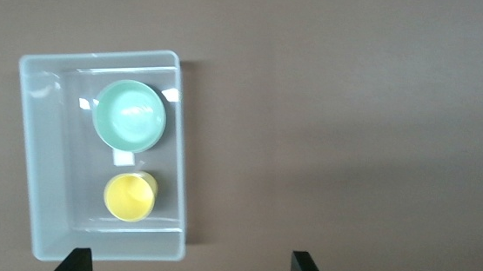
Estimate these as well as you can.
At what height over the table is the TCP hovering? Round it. 44 cm
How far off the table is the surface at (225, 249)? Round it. 0 cm
